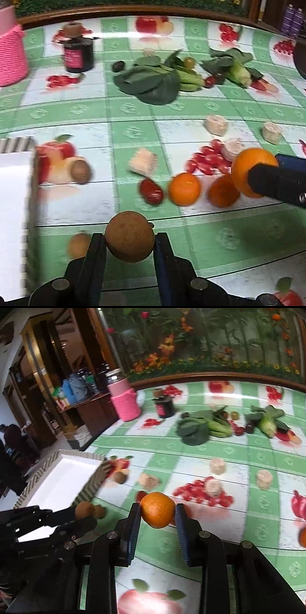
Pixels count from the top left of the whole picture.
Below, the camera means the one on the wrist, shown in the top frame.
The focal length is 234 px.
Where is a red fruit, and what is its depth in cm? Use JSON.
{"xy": [151, 192], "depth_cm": 20.6}
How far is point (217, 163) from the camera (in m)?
0.25
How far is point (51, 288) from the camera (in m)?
0.07
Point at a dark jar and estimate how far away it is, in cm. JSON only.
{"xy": [78, 55], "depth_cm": 35.5}
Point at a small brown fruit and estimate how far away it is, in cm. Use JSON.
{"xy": [79, 245], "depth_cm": 16.7}
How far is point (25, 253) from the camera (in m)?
0.14
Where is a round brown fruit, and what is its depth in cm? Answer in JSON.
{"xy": [130, 236], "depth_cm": 11.0}
